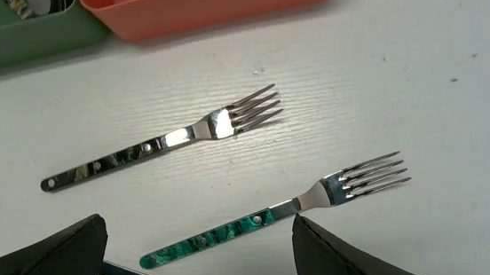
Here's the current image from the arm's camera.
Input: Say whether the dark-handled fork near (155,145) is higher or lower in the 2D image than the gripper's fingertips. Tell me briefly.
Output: In the 2D image, the dark-handled fork near (155,145) appears higher than the gripper's fingertips.
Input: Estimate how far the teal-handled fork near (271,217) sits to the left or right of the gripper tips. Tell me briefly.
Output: About 5.1 cm to the right, I think.
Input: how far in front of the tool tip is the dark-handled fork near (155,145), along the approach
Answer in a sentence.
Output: It's 12.0 cm.
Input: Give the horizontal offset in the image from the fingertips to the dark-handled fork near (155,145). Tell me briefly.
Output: Looks like 4.1 cm to the left.
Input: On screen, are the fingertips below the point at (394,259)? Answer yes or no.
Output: No.
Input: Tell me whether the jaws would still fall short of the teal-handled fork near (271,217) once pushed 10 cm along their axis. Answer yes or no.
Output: No.
